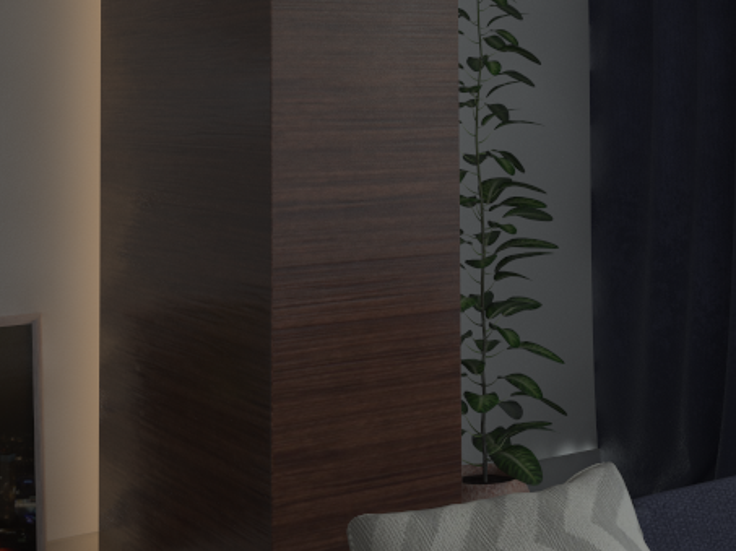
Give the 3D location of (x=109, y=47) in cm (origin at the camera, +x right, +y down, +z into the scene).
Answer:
(-67, -59, 380)

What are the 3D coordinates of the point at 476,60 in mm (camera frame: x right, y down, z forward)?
(296, -587, 3942)

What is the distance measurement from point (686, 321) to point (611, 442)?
0.58 meters

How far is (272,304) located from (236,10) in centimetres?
63

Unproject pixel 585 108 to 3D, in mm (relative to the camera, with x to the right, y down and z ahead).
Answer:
(708, -538, 4650)

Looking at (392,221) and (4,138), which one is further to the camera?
(4,138)

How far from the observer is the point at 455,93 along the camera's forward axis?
3.18 meters

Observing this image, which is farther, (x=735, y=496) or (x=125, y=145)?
(x=125, y=145)

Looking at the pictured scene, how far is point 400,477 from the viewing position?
3.21 m

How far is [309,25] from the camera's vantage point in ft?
9.82

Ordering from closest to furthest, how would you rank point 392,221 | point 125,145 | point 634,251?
1. point 392,221
2. point 125,145
3. point 634,251

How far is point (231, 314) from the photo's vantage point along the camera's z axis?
10.5 ft

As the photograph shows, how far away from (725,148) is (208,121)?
166cm

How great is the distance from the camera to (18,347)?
13.0 ft

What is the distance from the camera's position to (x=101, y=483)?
13.1 ft

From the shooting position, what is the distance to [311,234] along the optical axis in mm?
3048

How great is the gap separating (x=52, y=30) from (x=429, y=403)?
4.97 ft

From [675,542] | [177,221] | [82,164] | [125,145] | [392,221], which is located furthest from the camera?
[82,164]

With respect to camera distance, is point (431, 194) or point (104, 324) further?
point (104, 324)

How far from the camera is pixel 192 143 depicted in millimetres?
3344

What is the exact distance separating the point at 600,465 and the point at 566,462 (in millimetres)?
2537

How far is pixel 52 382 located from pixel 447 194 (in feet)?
4.51

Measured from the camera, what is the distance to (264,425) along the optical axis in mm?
3083
